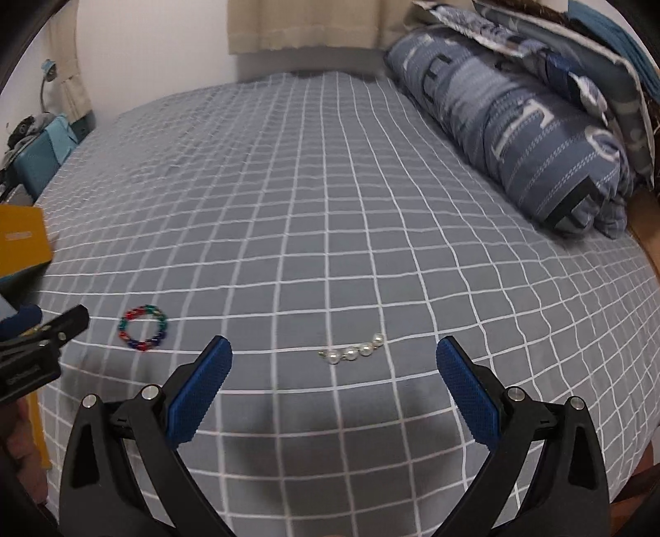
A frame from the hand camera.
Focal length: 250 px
Where along the depth axis is the spot at pixel x=393, y=389, counting from the camera? Give it in millimeters. No need to be exact. Number only.
Answer:
191
At what distance from the camera does the spot at pixel x=380, y=225 appear? Give it in millimeters. No need to be exact. Number only.
Answer:
319
Give the 3D distance separating the spot at pixel x=367, y=445 and the spot at pixel x=380, y=225. Give it in millimeters. No need to be exact. Number only.
Answer:
251
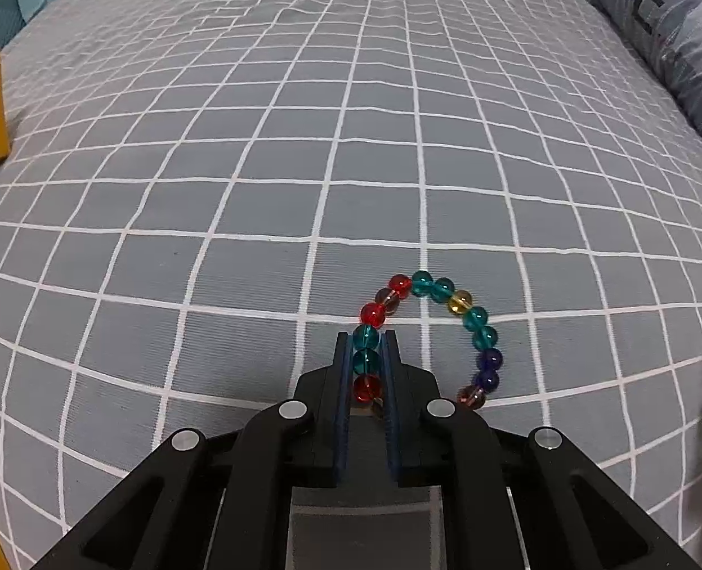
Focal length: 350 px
Where along the depth axis is the spot at pixel x=115, y=255, counting from the camera? Give it in millimeters. No need to be exact. Number only.
Answer:
143
At what distance from the camera does the spot at pixel x=323, y=188 appear? Give it in millimeters. No need to be exact. Number only.
Answer:
170
Give the 3D distance separating the spot at pixel x=578, y=196 and the spot at pixel x=323, y=188. Give it in millimeters. No need to be exact. Number only.
Answer:
161
